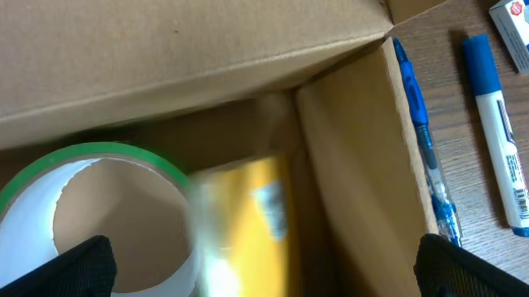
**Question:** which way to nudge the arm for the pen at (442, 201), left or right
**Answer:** right

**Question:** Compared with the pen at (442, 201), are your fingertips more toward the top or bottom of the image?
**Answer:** bottom

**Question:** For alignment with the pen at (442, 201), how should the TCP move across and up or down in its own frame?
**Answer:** right 11.3 cm, down 6.0 cm

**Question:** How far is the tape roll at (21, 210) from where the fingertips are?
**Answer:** 10.9 cm

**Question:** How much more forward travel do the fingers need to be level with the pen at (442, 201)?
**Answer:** 10.2 cm

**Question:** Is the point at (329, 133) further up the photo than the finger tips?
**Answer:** yes

